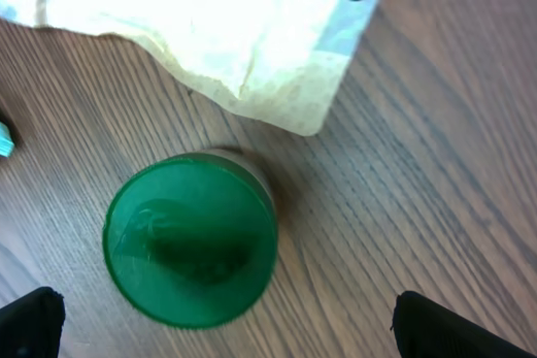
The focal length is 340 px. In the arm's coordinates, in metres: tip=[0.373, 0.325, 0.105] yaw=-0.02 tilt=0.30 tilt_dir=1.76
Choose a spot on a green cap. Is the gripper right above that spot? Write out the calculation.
Green cap: pixel (191, 227)
Spot straight below the gripper: (240, 268)
Gap right in the picture ~ -0.018 m
Gap up in the picture ~ 0.016 m
Picture right, in the arm's axes = (cos(yaw), sin(yaw)) = (cos(-0.02), sin(-0.02)) = (1.000, -0.020)
Picture up, in the arm's axes = (-sin(yaw), cos(yaw)) = (0.020, 1.000)
Move = gap right * picture right + gap up * picture up = -0.018 * (1.000, -0.020) + 0.016 * (0.020, 1.000) = (-0.018, 0.016) m
New position = tip + move = (0.373, 0.325) + (-0.018, 0.016) = (0.355, 0.341) m
Length of the move = sqrt((-0.018)**2 + 0.016**2) = 0.024 m
Lined up (within 0.02 m)? 0.024 >= 0.02, so no
